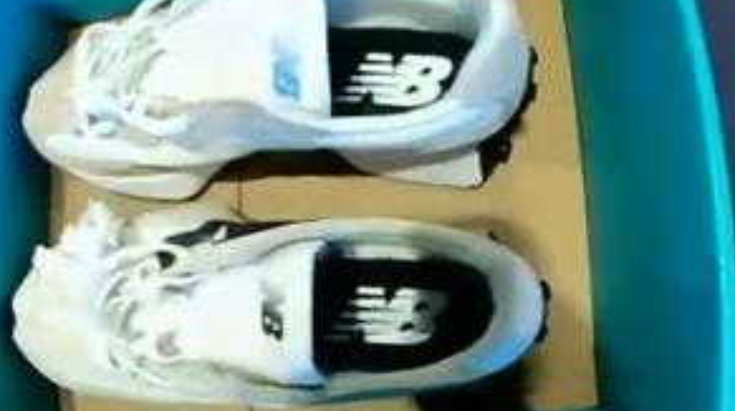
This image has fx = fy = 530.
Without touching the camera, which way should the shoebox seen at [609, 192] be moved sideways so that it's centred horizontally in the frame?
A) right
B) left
B)

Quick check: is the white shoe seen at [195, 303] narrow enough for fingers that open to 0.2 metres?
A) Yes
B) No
A)

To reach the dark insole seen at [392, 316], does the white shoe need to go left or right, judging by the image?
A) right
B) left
A)

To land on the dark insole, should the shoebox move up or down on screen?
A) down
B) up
A)

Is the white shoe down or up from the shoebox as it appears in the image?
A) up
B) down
B)

